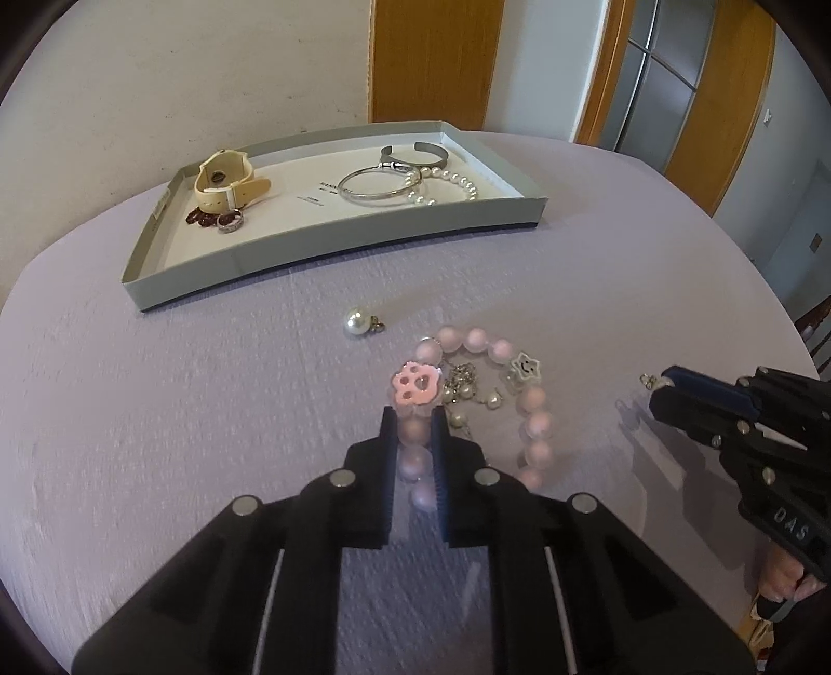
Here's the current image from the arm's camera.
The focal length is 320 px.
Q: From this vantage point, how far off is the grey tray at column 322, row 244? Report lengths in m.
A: About 0.175 m
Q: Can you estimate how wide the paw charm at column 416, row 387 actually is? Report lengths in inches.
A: About 0.8 in
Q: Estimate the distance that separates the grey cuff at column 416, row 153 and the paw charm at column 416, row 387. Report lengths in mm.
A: About 267 mm
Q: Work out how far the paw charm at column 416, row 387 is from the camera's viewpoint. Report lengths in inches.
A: About 5.1 in
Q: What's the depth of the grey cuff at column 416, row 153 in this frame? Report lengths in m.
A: About 0.292 m
